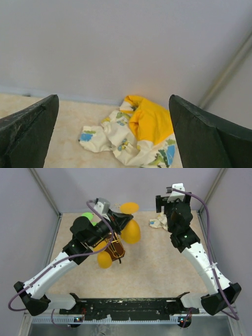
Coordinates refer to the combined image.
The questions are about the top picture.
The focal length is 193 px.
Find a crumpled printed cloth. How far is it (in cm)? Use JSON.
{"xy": [138, 134], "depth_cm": 54.1}
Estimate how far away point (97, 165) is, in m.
0.54
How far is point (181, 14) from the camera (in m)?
0.52
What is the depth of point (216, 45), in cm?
57.9
